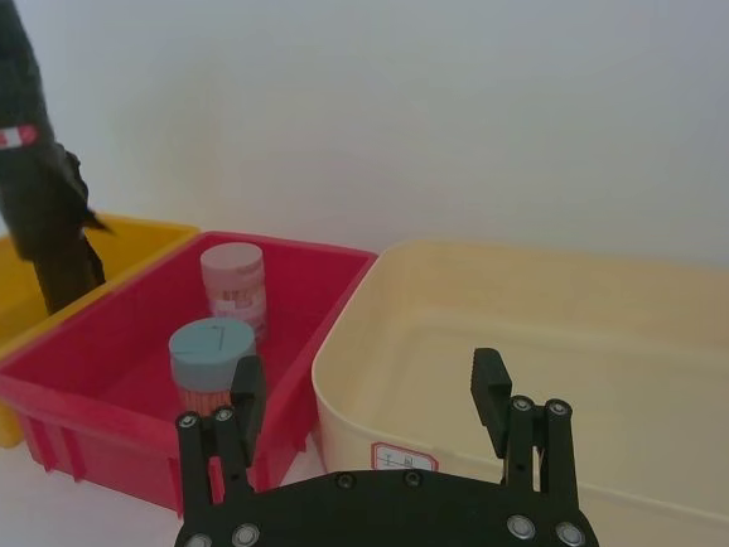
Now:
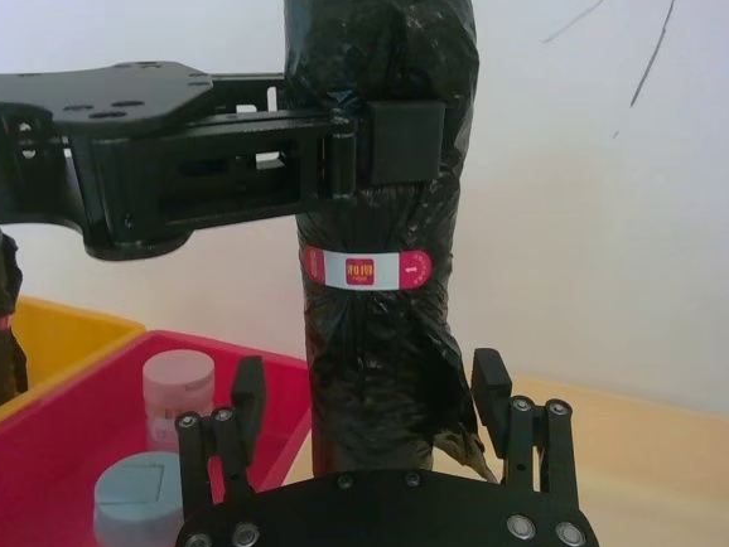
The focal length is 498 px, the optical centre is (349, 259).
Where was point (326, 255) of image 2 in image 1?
moved
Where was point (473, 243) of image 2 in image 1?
[503, 124]
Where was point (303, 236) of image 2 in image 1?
moved
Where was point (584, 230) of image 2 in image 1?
[617, 99]
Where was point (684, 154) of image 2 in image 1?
[728, 3]
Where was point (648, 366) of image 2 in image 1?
[684, 235]
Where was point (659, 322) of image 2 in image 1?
[695, 189]
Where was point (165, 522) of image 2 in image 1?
[225, 367]
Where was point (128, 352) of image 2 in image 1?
[186, 249]
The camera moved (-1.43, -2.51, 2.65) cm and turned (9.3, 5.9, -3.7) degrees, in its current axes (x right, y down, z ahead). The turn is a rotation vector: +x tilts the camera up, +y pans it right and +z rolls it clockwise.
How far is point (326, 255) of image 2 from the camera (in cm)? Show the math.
Match in image 1: it moved, so can't triangulate
Depth ≈ 12.3 cm
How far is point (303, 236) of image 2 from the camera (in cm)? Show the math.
Match in image 1: it moved, so can't triangulate
Depth ≈ 12.8 cm
